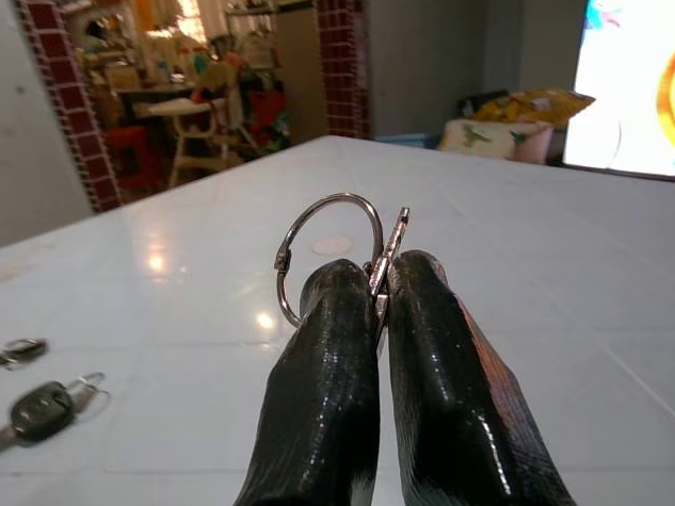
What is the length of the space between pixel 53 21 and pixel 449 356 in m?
1.107

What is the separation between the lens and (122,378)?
32.4cm

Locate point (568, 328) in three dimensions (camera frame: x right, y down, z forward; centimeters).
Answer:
(17.4, 5.7, 32.8)

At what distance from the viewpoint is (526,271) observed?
40.7 cm

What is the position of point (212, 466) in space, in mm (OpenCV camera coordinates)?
(-71, 121, 248)

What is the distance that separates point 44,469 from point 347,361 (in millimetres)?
286

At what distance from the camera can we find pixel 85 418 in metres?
0.293

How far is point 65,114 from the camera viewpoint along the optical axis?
918mm

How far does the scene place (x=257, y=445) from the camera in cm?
6.0

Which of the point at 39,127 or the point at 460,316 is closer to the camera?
the point at 460,316

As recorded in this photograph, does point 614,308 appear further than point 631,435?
Yes

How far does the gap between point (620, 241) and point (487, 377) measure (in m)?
0.464

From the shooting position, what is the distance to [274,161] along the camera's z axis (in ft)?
2.877

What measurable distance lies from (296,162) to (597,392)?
0.691m

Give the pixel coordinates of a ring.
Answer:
[328,237]

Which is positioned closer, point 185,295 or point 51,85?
point 185,295

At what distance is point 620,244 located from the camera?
0.438 m

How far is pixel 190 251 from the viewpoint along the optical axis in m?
0.513
